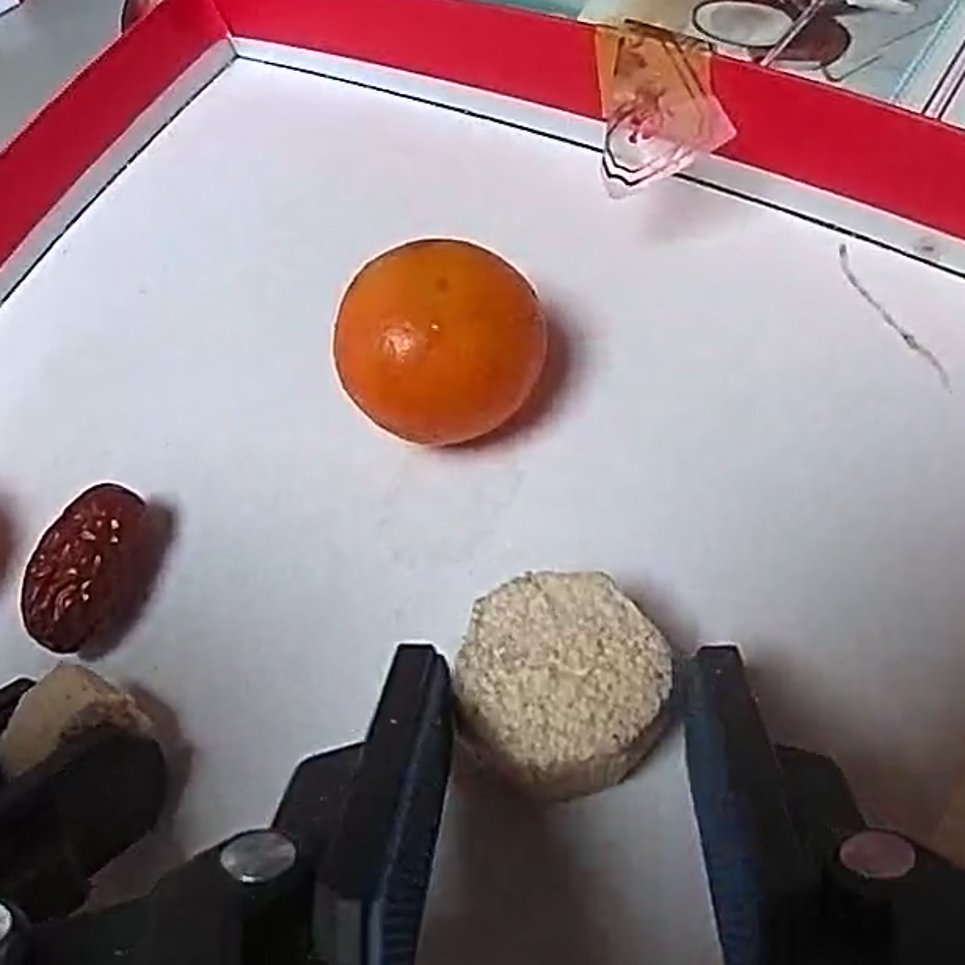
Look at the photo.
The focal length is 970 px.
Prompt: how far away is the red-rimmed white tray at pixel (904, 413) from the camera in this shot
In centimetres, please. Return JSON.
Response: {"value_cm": 14.7}

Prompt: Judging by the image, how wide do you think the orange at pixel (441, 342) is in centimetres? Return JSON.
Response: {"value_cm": 3.2}

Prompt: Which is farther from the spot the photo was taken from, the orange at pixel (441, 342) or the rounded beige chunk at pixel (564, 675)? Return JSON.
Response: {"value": "orange"}

